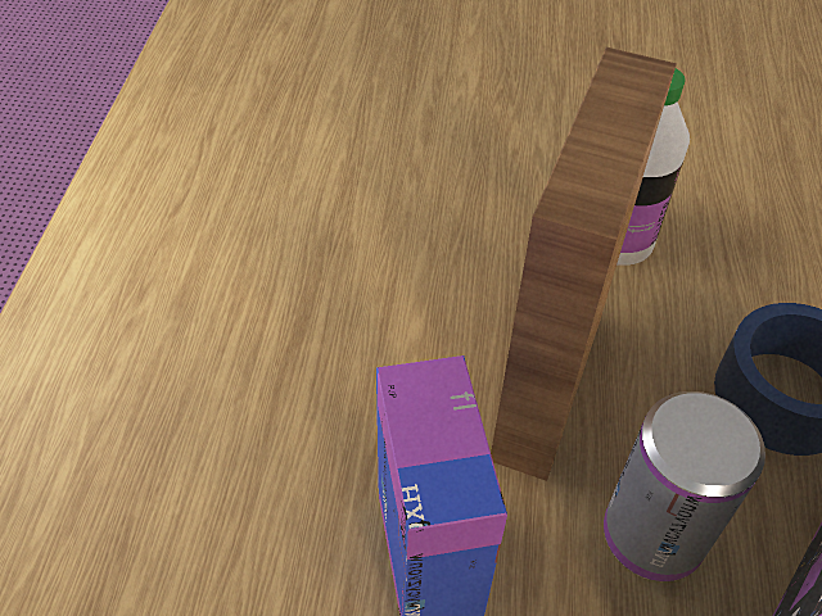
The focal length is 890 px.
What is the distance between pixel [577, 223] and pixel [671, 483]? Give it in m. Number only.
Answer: 0.153
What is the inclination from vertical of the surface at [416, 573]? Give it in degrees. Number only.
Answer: 0
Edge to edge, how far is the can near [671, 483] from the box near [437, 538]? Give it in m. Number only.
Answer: 0.090
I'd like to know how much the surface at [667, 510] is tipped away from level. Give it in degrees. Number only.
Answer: 90
